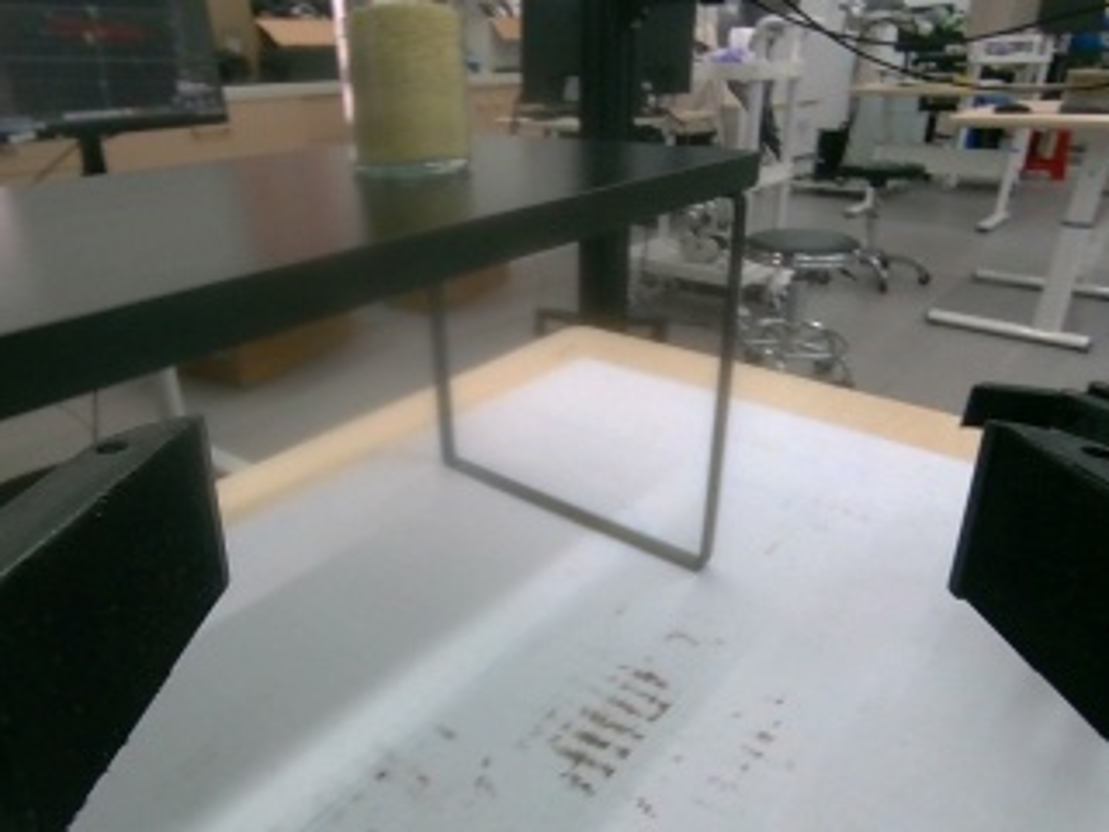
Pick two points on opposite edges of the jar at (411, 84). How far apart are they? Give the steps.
Actual size ≈ 4.5 cm
Edges: (343, 92), (467, 78)
Size in the image = √((467 - 343)² + (92 - 78)²) = 125 px
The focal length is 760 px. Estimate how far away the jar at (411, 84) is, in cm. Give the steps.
Distance = focal length · actual size / size in the image = 760 · 4.5 / 125 = 27.4 cm
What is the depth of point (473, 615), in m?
0.386
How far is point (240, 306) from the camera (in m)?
0.159
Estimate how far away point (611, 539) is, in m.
0.444
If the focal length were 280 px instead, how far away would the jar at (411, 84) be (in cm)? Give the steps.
Distance = focal length · actual size / size in the image = 280 · 4.5 / 125 = 10.1 cm
